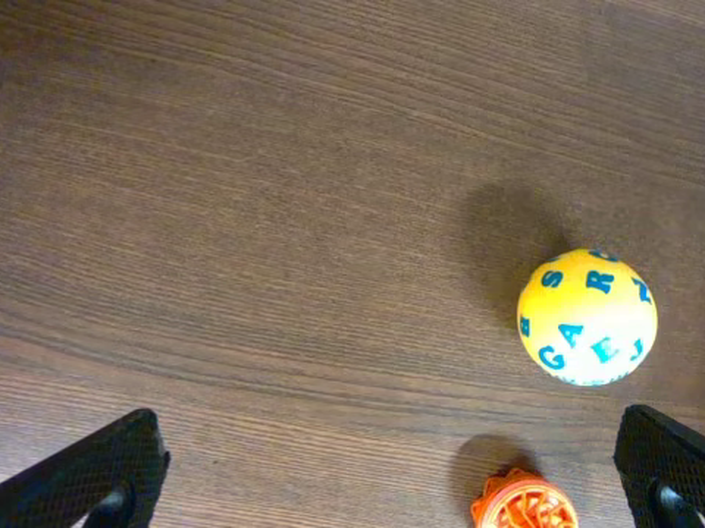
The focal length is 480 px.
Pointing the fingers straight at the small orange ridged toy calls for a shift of 6.5cm right and 14.3cm down.
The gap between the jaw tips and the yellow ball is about 14.5cm.
